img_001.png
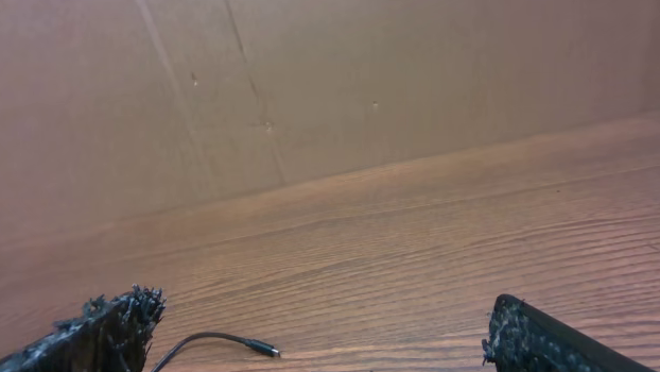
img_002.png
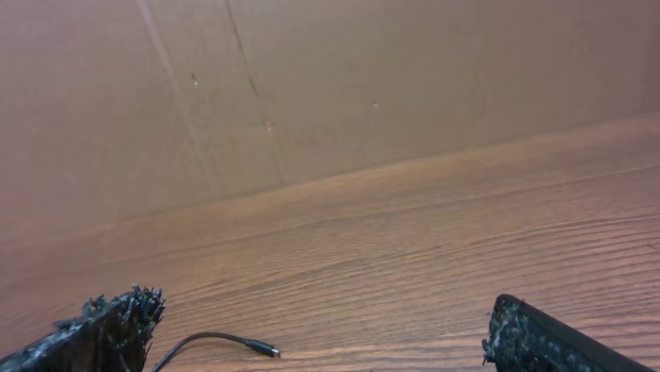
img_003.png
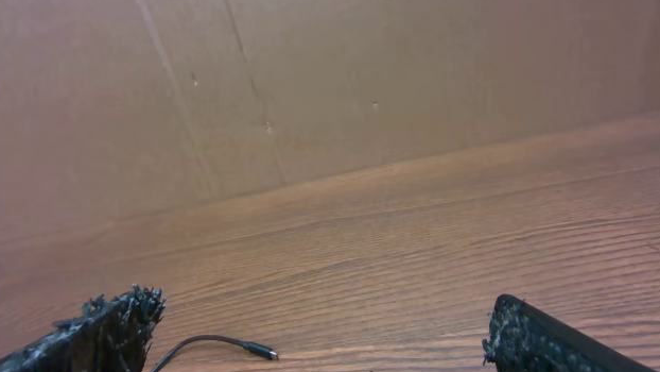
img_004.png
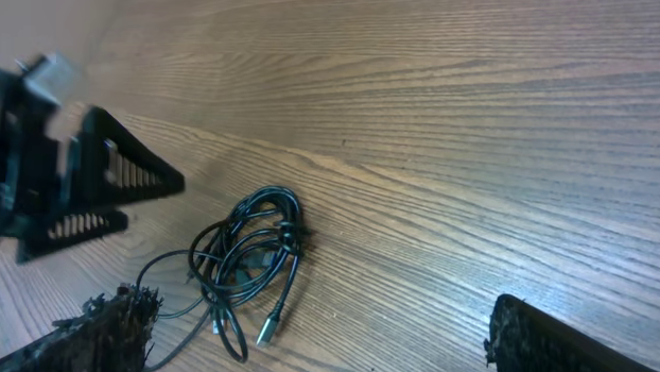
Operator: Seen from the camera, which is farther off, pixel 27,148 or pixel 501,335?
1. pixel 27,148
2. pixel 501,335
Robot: 1
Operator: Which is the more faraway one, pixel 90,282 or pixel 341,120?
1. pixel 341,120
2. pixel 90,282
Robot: 2
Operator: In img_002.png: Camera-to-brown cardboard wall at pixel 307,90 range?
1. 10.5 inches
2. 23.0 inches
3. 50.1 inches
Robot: 2
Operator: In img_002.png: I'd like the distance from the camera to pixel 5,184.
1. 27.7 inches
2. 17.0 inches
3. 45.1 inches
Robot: 1
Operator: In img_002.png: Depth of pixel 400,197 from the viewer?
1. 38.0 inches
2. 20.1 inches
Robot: 2
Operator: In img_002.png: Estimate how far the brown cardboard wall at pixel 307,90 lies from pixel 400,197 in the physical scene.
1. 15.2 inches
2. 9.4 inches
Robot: 2
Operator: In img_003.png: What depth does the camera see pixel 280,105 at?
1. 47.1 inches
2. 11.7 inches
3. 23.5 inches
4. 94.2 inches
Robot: 3
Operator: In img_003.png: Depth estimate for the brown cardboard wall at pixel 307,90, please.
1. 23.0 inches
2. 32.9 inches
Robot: 1
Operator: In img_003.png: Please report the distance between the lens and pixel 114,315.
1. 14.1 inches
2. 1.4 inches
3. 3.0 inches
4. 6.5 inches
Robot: 3
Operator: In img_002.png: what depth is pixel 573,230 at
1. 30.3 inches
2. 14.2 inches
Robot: 2
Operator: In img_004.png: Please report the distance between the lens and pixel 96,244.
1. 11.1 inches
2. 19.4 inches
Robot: 2
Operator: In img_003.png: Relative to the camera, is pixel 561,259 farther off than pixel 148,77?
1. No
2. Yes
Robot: 1
